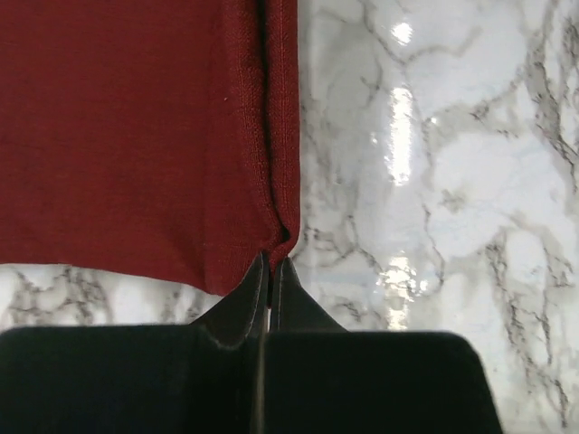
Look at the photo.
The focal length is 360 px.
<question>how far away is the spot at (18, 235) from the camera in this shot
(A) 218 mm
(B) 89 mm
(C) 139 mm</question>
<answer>(A)</answer>
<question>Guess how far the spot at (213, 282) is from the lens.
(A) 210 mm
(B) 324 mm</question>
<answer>(A)</answer>
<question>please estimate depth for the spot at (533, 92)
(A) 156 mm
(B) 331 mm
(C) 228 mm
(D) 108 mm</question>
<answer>(C)</answer>
